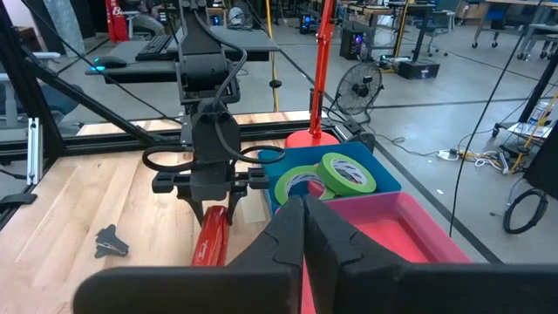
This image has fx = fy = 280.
[request] Find the distance between the spot at [238, 247] and the spot at [70, 67]. I need it in cm. Format: JSON
[reply] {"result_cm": 487}
[request] When you look at this photo, can you tell me which of the two, the spot at [168, 186] or the spot at [74, 33], is positioned farther away from the camera that took it? Format: JSON
[reply] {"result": "spot at [74, 33]"}
[request] The spot at [70, 67] — depth (cm)? Format: JSON
[reply] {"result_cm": 407}
[request] How far does the spot at [74, 33] sit from the spot at [418, 77] (cm)? Format: JSON
[reply] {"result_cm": 535}
[request] Between the spot at [168, 186] and the spot at [398, 34], what's the distance (cm)? Format: JSON
[reply] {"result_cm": 509}
